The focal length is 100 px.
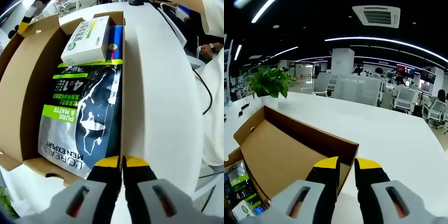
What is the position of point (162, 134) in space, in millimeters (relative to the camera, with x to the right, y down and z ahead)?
(90, 40, 157)

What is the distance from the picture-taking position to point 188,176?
0.127 m

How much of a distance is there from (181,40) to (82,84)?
1.320ft

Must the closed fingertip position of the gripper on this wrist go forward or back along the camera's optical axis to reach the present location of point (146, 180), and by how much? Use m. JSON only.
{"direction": "back", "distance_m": 0.065}

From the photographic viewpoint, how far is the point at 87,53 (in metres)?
0.111

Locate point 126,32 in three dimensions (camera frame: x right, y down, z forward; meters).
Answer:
(0.038, -0.238, 0.218)

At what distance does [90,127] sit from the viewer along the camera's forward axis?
10.8 cm

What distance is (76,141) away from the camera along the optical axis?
10.7 centimetres

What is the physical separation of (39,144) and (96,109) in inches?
4.56

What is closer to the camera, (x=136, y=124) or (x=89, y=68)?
(x=89, y=68)

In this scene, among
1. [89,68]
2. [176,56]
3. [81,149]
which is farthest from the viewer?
[176,56]

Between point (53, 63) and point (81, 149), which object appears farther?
point (53, 63)

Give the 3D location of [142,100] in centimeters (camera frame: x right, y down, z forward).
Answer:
(5.6, -2.0, 17.4)

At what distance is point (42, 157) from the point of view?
0.388 feet

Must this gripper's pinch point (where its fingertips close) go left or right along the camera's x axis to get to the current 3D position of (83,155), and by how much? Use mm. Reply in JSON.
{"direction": "left", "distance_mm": 40}

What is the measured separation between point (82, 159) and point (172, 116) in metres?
0.164

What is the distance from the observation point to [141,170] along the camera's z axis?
2.83 inches

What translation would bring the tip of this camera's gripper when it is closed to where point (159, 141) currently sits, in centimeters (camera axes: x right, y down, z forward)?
(7.8, 0.0, 3.2)

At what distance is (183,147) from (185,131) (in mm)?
32

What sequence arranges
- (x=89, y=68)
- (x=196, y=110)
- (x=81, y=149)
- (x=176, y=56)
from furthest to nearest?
(x=176, y=56) > (x=196, y=110) > (x=89, y=68) > (x=81, y=149)

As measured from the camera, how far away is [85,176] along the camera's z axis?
0.315 feet

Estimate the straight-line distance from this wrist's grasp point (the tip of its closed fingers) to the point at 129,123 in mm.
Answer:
62

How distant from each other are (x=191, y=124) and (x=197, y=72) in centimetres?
20.3

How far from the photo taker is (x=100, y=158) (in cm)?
9.9

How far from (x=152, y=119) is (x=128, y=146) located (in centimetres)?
6.4

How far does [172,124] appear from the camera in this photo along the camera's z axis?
15.7 centimetres

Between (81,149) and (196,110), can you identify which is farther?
(196,110)
